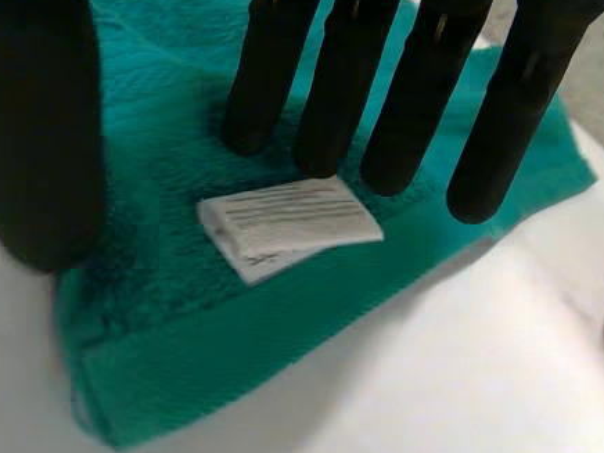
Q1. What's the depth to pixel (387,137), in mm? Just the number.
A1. 147

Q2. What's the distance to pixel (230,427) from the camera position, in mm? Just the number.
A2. 108

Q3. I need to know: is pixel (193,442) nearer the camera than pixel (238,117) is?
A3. yep

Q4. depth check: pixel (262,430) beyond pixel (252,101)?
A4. nope

